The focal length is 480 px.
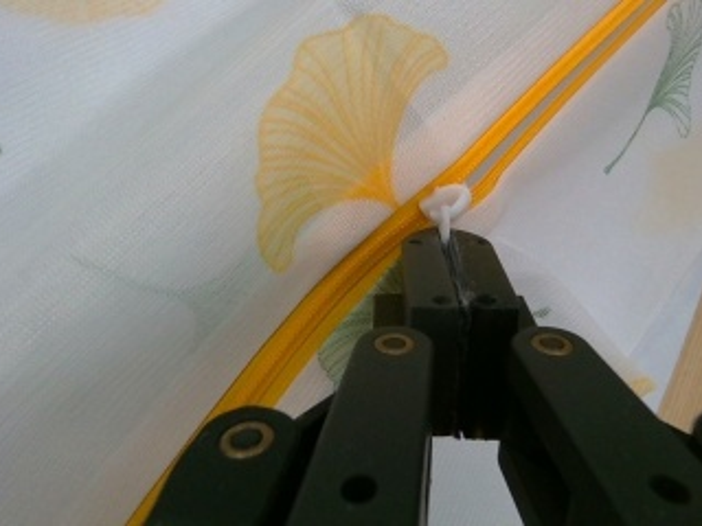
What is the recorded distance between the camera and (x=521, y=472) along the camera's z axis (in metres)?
0.069

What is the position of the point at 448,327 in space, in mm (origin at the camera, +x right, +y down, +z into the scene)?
(17, 11, 80)

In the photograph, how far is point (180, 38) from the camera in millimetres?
125

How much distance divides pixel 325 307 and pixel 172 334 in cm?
3.1

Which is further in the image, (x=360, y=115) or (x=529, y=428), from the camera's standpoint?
(x=360, y=115)

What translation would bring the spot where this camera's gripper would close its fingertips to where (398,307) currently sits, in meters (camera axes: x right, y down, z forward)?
(-0.011, 0.007, -0.014)

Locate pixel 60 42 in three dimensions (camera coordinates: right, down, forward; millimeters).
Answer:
(-68, -52, 117)

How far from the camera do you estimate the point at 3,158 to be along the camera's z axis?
0.361 ft

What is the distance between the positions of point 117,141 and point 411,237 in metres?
0.072

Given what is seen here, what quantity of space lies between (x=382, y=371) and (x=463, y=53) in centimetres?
10.7

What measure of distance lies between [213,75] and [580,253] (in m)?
0.126

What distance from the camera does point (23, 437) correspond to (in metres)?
0.103

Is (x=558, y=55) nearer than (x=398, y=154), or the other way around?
(x=398, y=154)

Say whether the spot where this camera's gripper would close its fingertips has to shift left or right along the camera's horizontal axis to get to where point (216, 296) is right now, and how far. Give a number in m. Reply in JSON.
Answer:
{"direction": "left", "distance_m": 0.047}

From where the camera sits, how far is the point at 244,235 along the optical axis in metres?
0.101

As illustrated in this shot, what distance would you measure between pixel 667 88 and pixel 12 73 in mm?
216

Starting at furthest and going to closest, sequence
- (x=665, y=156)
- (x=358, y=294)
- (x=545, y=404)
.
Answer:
(x=665, y=156) > (x=358, y=294) > (x=545, y=404)

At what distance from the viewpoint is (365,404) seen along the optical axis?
0.062 meters

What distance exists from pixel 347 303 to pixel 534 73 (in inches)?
4.13

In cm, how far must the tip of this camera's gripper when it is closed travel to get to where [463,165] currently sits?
4.0

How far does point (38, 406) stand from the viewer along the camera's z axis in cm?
10.4

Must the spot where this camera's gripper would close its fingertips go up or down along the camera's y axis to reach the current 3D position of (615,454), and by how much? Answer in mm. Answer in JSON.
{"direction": "down", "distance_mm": 19}

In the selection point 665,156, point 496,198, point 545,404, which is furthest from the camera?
point 665,156

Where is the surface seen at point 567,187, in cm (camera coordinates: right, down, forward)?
(7.5, -2.6, 15.8)

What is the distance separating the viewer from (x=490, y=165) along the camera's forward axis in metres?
0.138

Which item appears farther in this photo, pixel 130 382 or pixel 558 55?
pixel 558 55

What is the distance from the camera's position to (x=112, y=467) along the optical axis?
0.106 metres
